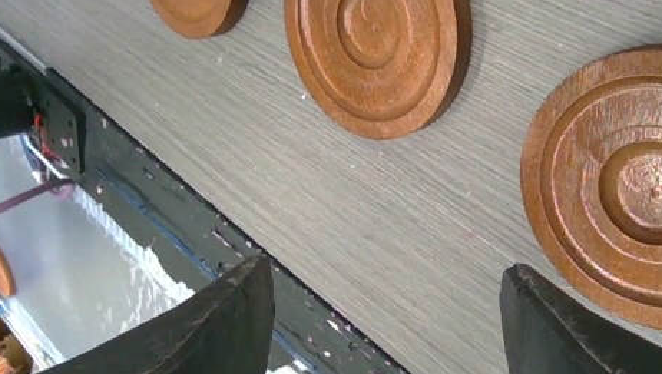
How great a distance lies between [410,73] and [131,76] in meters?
0.288

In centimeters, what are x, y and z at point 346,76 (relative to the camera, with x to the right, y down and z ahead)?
(0.9, -5.6, 31.6)

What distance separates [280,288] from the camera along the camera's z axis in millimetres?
443

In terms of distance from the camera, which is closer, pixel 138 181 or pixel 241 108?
pixel 241 108

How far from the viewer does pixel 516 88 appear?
0.256m

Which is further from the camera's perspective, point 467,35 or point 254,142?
point 254,142

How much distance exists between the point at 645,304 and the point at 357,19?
0.184 metres

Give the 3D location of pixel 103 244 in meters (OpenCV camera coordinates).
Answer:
(-0.225, 0.058, 0.647)

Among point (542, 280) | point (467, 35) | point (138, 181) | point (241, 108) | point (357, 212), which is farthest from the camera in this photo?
point (138, 181)

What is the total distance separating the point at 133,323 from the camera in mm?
657

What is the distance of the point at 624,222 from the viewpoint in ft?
0.757

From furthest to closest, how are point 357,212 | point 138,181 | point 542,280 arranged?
point 138,181 > point 357,212 > point 542,280

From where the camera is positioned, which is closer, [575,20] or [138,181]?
[575,20]

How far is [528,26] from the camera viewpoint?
24.4 cm

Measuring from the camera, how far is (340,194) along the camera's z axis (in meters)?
0.363

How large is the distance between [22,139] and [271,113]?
443mm

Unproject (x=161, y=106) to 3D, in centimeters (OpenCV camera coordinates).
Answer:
(-12.5, -6.0, 47.9)

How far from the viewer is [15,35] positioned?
0.640 metres

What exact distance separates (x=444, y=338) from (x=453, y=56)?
15.9 centimetres

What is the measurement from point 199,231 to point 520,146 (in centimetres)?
30.3

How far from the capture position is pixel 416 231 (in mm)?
327

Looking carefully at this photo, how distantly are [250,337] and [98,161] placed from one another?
505mm

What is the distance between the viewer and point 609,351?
0.085m
